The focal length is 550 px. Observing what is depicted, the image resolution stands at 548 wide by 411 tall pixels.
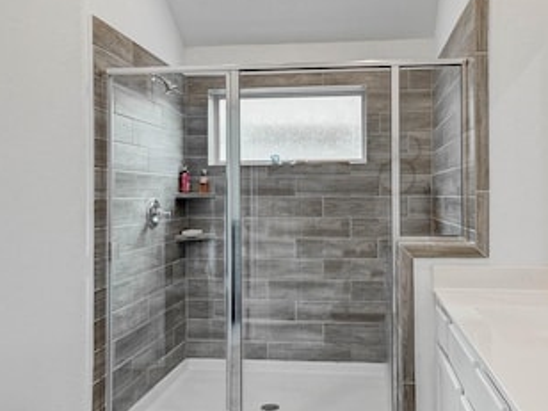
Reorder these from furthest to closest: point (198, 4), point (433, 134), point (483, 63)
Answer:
1. point (198, 4)
2. point (433, 134)
3. point (483, 63)

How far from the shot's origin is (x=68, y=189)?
279cm

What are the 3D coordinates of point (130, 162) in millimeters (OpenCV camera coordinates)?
(-786, -239, 3124)

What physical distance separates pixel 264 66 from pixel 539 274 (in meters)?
1.69

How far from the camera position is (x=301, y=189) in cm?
342

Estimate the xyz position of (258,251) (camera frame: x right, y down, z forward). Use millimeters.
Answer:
(-81, 266, 3233)

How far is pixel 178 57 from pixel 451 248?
2555 mm

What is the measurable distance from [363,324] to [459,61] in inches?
64.2

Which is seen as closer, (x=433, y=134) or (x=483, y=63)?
(x=483, y=63)

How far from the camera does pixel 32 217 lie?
111 inches

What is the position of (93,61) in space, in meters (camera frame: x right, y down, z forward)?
(-0.91, -0.73, 2.86)

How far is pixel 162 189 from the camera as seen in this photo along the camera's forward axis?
3268mm

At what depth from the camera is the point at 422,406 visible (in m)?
2.53

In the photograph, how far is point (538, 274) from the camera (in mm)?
2428

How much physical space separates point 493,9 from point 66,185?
2185 mm

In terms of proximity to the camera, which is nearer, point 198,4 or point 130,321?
point 130,321

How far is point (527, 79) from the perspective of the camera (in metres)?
2.41

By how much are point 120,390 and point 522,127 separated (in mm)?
2441

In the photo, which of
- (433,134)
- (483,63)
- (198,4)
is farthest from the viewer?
(198,4)

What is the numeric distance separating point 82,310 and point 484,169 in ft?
6.69

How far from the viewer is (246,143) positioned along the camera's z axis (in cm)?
307

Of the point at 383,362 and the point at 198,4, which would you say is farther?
the point at 198,4

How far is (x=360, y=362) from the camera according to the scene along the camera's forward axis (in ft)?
11.1
